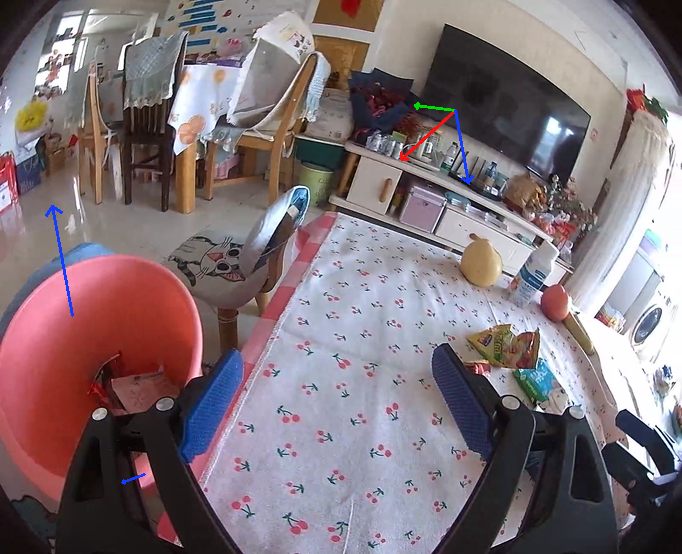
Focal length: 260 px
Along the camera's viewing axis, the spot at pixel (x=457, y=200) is 53.9 inches out.
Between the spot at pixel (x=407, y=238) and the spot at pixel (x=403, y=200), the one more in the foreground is the spot at pixel (x=407, y=238).
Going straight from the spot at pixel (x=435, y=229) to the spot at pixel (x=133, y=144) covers 72.9 inches.
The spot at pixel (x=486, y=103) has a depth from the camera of 45.4 inches.
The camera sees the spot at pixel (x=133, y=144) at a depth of 39.1 inches.
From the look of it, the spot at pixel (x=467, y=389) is 3.0 inches from the camera.
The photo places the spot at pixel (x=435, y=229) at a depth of 56.5 inches.
